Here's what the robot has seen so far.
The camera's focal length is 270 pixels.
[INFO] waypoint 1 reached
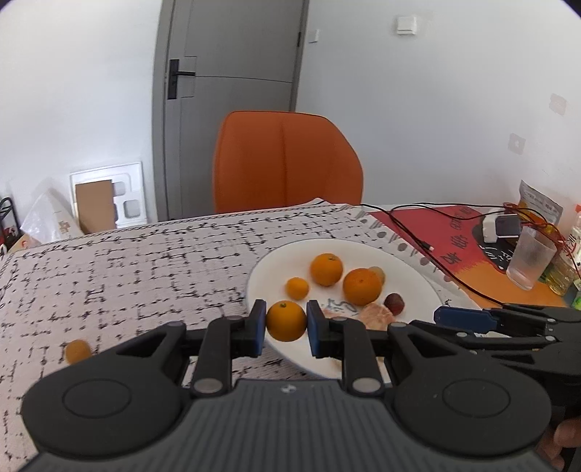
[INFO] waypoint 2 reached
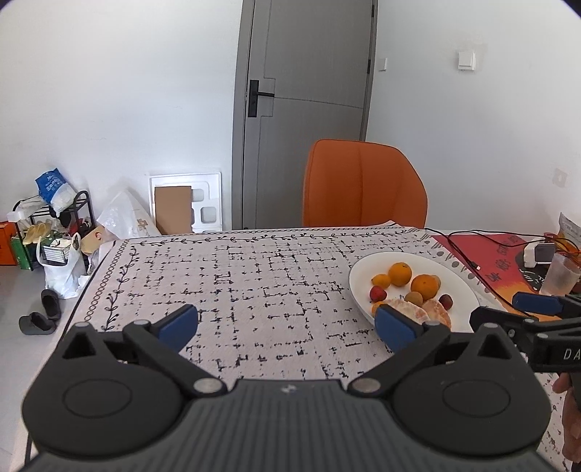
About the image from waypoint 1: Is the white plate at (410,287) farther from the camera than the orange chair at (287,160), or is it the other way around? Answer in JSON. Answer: {"value": "orange chair"}
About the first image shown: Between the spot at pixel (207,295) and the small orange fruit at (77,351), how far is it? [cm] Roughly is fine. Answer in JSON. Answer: {"value_cm": 15}
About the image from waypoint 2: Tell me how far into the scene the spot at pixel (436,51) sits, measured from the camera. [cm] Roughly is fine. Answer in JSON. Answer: {"value_cm": 93}
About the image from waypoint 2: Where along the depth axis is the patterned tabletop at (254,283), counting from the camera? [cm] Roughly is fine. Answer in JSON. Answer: {"value_cm": 39}
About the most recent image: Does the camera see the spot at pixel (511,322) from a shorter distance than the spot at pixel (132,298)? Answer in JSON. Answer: {"value": true}
